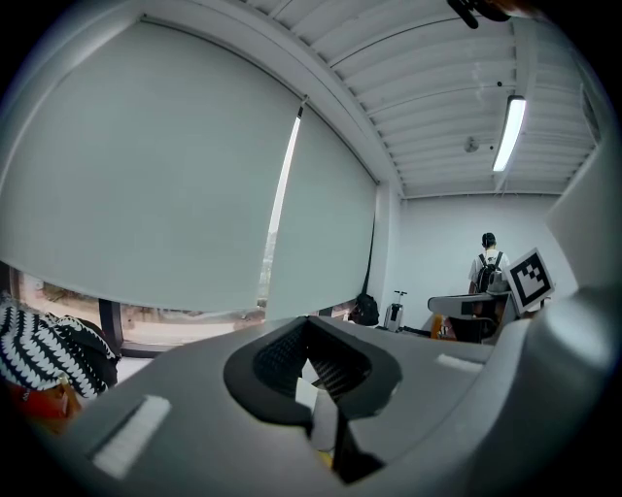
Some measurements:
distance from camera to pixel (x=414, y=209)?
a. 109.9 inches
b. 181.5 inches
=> a
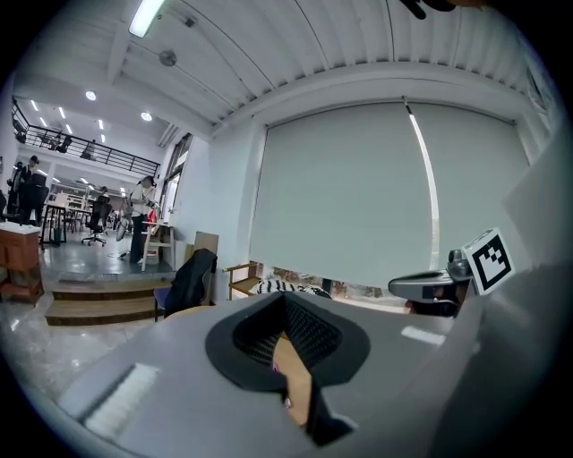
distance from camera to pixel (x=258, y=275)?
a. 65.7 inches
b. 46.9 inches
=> a
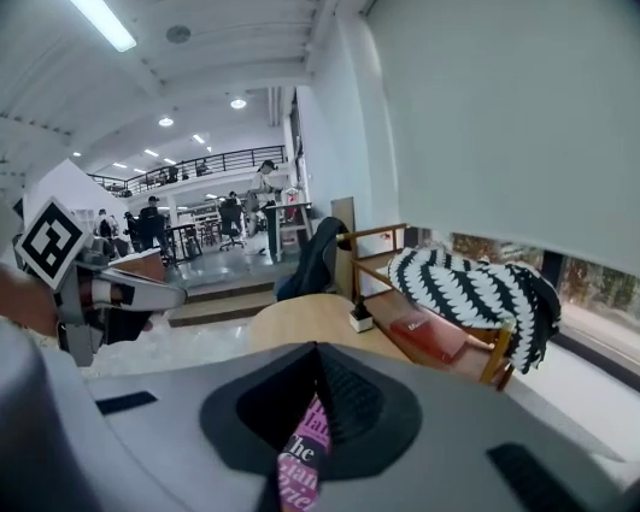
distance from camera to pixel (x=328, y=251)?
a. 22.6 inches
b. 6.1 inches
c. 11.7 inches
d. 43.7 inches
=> d
